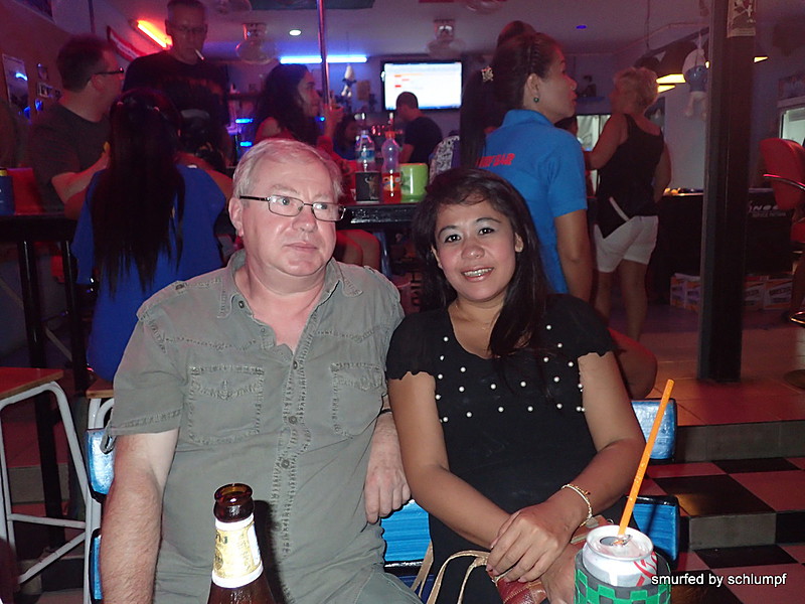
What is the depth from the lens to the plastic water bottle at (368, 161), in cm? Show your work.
Edge pixels: (366, 129), (366, 202)
Physical span parallel to the image plane: about 24.8 cm
Span in pixels = 202 - 129 = 73 px
Focal length: about 650 px
Distance from the camera = focal length * physical span / span in pixels = 650 * 24.8 / 73 = 220.8 cm
